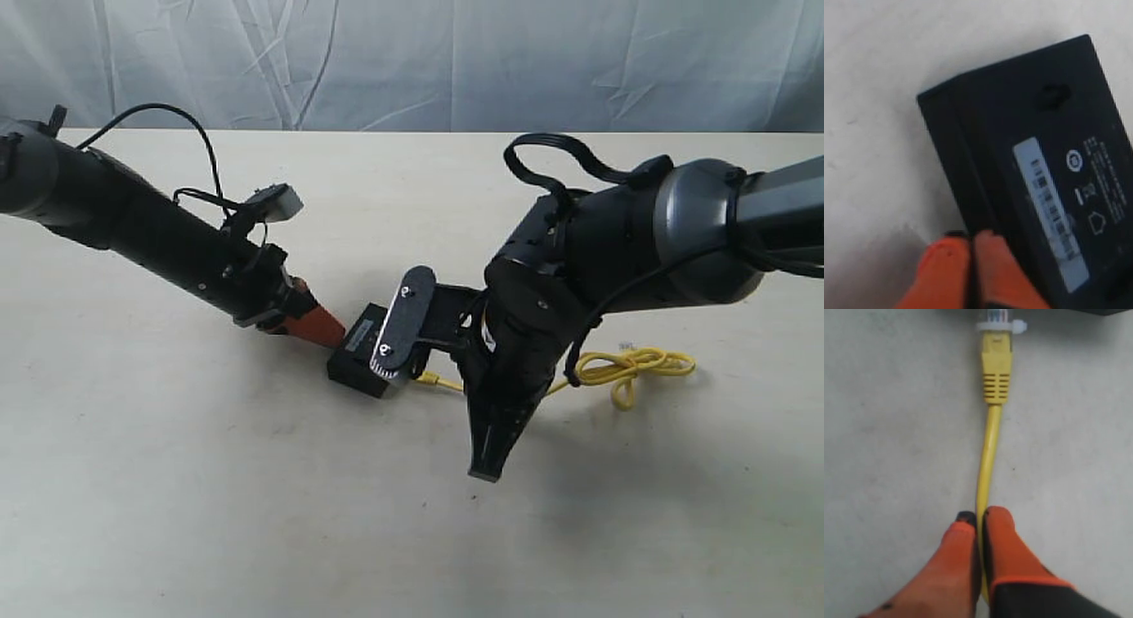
Q: Is the black network box @ (x=996, y=121) nearer than 0.3 m to the camera or not? (Y/N)
A: Y
Q: what depth is the surface at (x=982, y=125) at
Measure in metres. Reply in plain English.
A: The camera is 0.115 m from the surface at (x=982, y=125).
Q: is the surface at (x=1105, y=91) nearer to camera compared to the surface at (x=1010, y=129)
(Y/N)
A: N
Q: The surface at (x=1132, y=290) to the black network box @ (x=996, y=121), how far in metres? Reply in plain English.
A: It comes to 0.061 m.
Q: Based on this photo, what's the distance between the surface at (x=982, y=125) and the surface at (x=1086, y=160) in metres? Reply in plain English.
A: Roughly 0.034 m.
